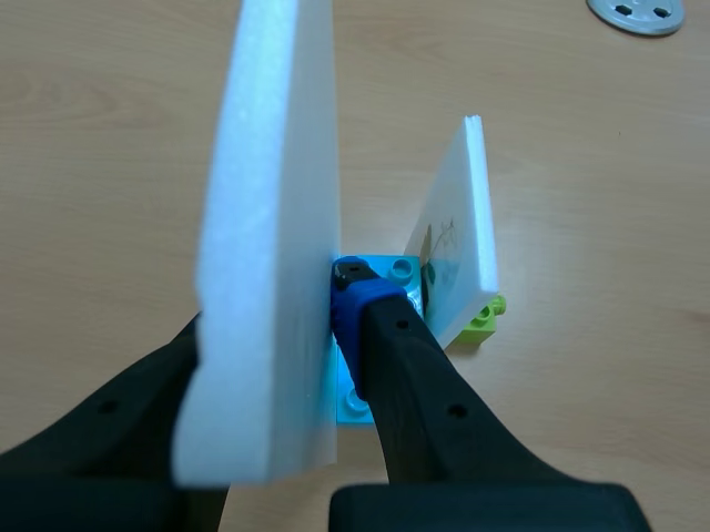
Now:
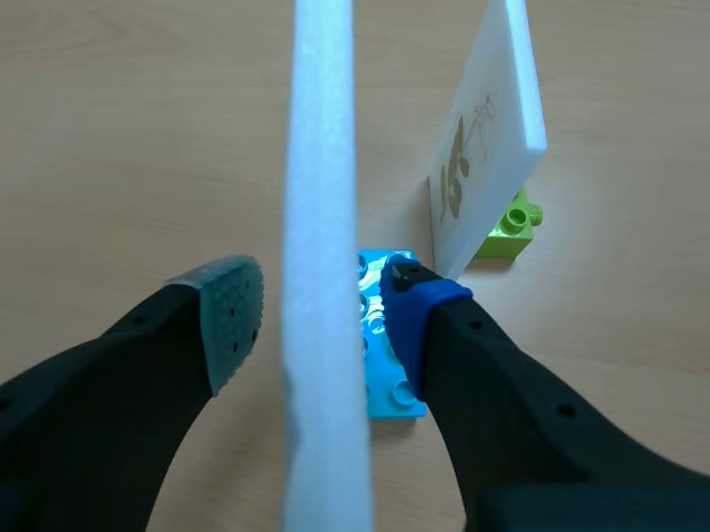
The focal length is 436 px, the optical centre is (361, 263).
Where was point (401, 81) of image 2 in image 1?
[382, 164]
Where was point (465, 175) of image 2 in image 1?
[431, 281]
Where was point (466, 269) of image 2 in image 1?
hidden
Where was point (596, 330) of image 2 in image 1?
[554, 416]
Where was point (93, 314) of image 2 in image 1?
[74, 387]
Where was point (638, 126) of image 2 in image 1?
[599, 216]
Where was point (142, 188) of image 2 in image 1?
[130, 261]
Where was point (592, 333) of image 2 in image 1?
[551, 418]
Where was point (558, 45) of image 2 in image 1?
[529, 135]
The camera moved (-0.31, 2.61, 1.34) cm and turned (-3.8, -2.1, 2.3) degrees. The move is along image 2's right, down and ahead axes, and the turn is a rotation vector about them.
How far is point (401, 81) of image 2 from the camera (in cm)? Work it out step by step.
In image 1: (382, 164)
Lens distortion: small
With the camera's turn undone = (382, 164) rotated by (3.8, 2.1, -2.3) degrees = (394, 132)
Shift in y = 132 - 81 = 51 px
Pixels from centre = 132 - 263 = -131 px
Depth = (focal length * move down - pixels from centre * move ahead) / shift = (436 * 2.61 - (-131) * 1.34) / 51 = (1137.96 - (-175.54)) / 51 = 1313.5 / 51 = 25.8 cm
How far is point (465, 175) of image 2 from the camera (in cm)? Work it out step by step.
In image 1: (431, 281)
Lens distortion: small
With the camera's turn undone = (431, 281) rotated by (3.8, 2.1, -2.3) degrees = (448, 249)
Shift in y = 249 - 175 = 74 px
Pixels from centre = 249 - 263 = -14 px
Depth = (focal length * move down - pixels from centre * move ahead) / shift = (436 * 2.61 - (-14) * 1.34) / 74 = (1137.96 - (-18.76)) / 74 = 1156.72 / 74 = 15.6 cm
